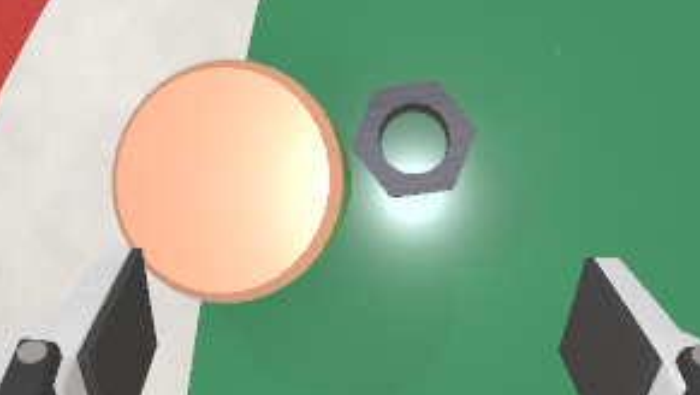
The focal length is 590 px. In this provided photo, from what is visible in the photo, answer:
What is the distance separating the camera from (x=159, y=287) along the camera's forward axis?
237mm

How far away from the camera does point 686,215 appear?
0.213 meters

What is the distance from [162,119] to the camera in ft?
0.653

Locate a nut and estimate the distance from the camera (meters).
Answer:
(414, 97), 0.204 meters

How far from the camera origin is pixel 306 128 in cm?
19.3

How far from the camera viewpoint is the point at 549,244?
0.219 m

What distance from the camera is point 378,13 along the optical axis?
22.7cm

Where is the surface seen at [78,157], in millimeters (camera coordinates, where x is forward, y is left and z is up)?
(242, 119, 18)

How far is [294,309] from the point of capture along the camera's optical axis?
0.229 meters

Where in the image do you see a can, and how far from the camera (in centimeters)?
(229, 181), 19.6 centimeters

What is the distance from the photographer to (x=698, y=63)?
0.697ft
